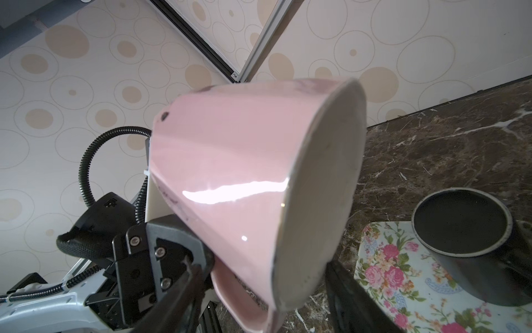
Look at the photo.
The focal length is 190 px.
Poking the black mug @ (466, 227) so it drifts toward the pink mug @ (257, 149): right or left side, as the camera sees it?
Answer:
right
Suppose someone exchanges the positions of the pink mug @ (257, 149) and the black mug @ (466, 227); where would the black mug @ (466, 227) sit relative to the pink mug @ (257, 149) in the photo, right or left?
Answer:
left
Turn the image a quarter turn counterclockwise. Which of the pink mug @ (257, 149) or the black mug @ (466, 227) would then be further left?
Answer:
the pink mug
